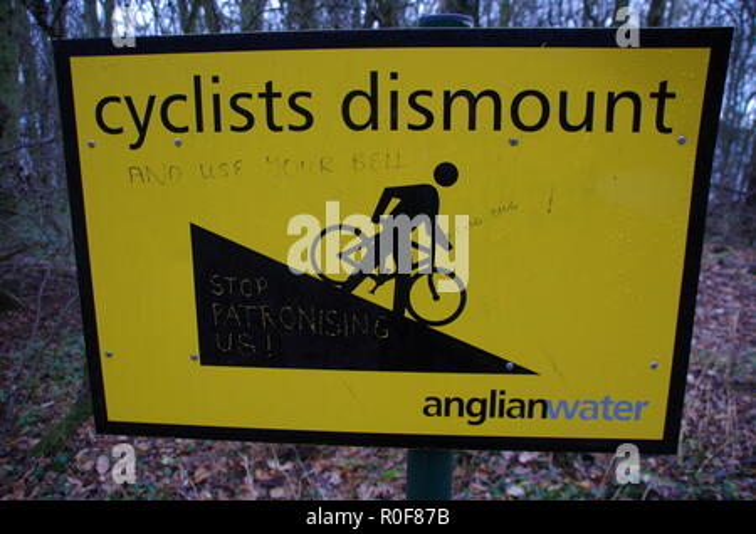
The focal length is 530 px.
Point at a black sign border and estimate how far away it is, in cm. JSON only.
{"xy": [387, 42], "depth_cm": 48.3}
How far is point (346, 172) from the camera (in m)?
0.501
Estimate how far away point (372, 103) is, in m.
0.492
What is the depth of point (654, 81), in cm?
47.7
